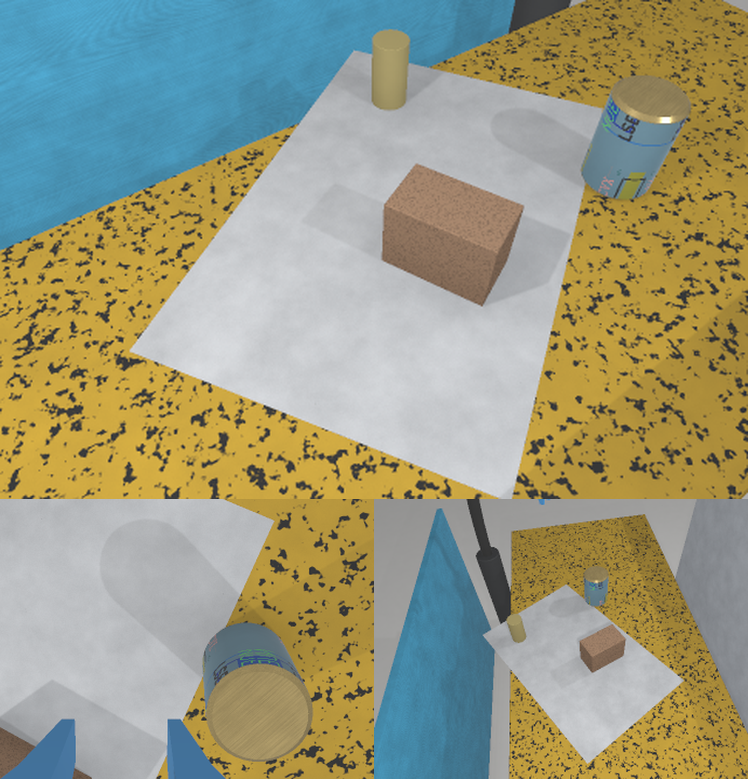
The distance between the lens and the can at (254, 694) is 0.409 m.
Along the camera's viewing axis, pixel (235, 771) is 0.551 m out.
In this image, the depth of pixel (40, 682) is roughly 0.524 m.
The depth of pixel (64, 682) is 0.524 m.
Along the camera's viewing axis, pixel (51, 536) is 0.484 m out.
